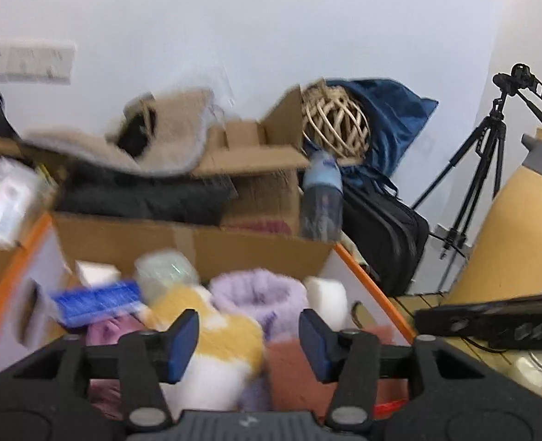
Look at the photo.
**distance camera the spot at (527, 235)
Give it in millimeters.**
348 mm

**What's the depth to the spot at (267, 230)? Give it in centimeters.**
54 cm

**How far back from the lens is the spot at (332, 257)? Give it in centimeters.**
40 cm

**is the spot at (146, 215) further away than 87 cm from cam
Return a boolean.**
false

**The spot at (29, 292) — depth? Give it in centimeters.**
22 cm

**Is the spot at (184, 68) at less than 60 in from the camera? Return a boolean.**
true

